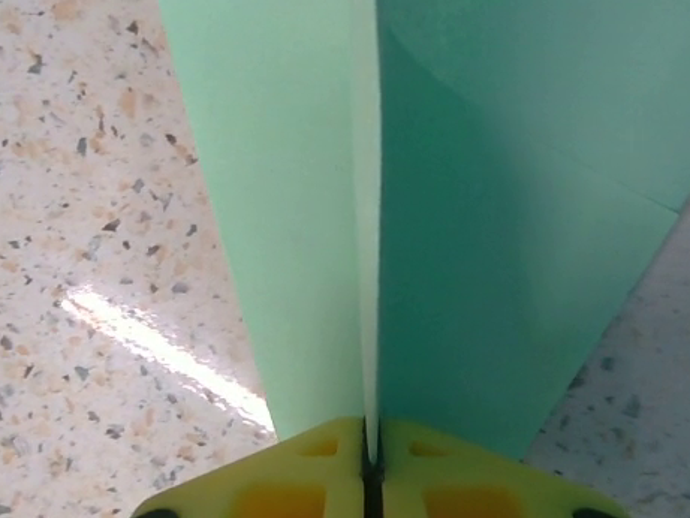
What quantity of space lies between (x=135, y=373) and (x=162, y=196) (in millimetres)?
33

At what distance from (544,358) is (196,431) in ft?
0.203

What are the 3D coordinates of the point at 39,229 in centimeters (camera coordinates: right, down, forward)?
(-5.6, -0.5, 11.0)

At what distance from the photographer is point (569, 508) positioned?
6.3cm

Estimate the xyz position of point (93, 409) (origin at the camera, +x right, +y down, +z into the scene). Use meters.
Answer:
(-0.047, 0.028, 0.111)

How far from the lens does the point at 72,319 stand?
110 mm

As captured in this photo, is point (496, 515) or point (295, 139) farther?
point (295, 139)

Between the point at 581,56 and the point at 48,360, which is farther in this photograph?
the point at 48,360

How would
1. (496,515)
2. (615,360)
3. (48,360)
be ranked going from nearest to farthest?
(496,515) → (615,360) → (48,360)

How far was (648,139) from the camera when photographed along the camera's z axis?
3.30 inches

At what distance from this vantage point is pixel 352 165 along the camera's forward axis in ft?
0.310

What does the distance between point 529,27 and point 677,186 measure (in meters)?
0.033

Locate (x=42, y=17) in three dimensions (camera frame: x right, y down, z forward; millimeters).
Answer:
(-55, -44, 105)

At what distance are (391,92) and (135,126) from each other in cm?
4.6

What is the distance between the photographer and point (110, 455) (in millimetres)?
112

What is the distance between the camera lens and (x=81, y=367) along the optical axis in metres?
0.111

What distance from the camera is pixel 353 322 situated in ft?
0.320

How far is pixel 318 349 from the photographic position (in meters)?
0.100

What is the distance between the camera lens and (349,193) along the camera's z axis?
0.312ft

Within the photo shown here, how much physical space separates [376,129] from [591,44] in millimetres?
34

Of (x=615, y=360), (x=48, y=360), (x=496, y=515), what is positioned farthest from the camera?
(x=48, y=360)

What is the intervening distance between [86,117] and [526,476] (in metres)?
0.092

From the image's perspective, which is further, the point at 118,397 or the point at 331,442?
the point at 118,397
